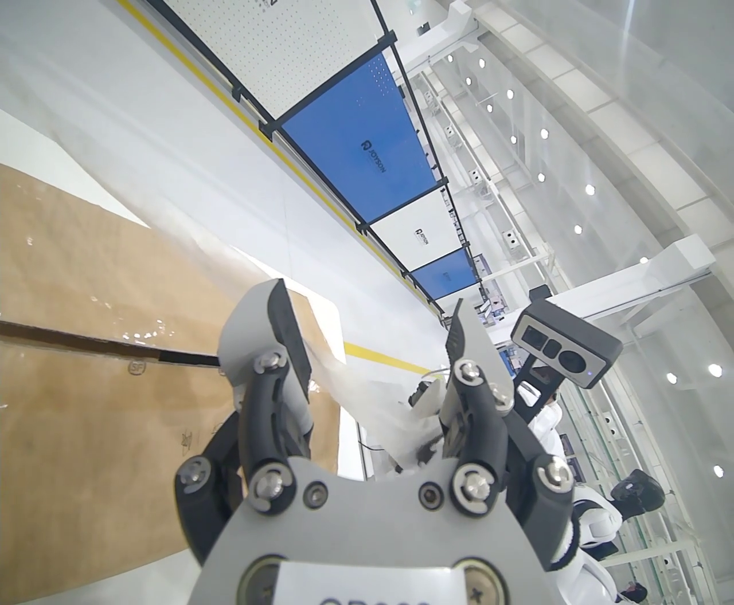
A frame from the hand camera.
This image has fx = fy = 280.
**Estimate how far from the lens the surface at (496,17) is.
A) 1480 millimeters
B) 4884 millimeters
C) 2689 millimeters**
B) 4884 millimeters

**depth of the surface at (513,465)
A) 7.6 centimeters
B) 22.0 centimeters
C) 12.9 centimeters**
A) 7.6 centimeters

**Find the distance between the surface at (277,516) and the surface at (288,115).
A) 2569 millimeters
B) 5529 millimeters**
A) 2569 millimeters

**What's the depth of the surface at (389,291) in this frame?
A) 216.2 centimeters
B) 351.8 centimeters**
B) 351.8 centimeters

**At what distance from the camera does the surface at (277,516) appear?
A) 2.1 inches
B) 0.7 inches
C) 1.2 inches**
A) 2.1 inches

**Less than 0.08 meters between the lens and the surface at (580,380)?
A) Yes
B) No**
B) No

